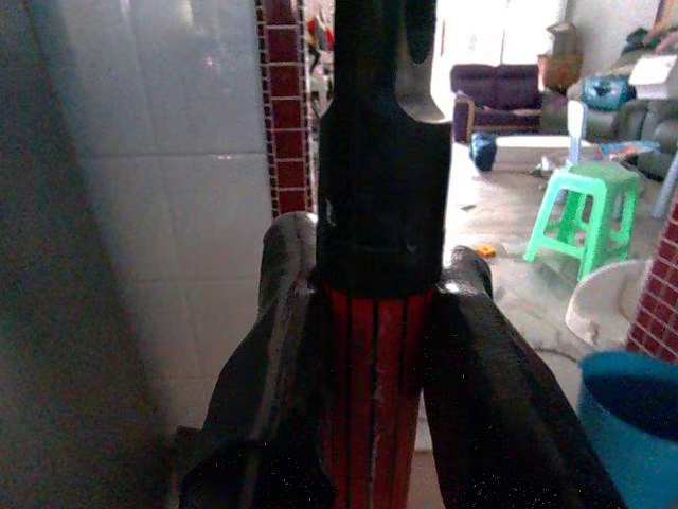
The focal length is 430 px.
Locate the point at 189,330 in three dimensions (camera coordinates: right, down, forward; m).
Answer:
(-0.298, 0.149, 0.837)

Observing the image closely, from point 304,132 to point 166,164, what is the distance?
228 millimetres

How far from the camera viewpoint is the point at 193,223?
2.412ft

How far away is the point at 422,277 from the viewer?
0.241 ft

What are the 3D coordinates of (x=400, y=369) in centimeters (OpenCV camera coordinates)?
(1.1, 2.1, 7.9)

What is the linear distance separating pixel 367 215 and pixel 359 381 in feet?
0.11

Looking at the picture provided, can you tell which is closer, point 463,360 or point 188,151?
point 463,360

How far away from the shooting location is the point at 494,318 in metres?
0.07

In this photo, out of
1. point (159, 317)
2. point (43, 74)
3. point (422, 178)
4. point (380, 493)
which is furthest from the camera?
point (159, 317)

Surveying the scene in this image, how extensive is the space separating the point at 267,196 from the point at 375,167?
0.67 m

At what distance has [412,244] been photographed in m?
0.07

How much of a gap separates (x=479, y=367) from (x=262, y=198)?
67.9cm

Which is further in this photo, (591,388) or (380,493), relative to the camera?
(591,388)

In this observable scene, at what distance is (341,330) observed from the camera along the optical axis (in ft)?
0.25

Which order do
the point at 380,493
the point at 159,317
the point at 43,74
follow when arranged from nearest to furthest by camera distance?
the point at 380,493, the point at 43,74, the point at 159,317

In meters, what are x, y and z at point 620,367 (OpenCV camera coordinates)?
(0.616, 0.253, 0.956)

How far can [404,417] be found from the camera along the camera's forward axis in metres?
0.09

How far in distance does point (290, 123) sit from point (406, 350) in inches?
24.65

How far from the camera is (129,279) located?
78.2cm

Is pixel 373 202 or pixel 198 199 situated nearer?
pixel 373 202

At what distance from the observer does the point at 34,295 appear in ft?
1.71

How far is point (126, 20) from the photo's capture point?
0.60m

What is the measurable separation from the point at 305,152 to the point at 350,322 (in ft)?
2.07
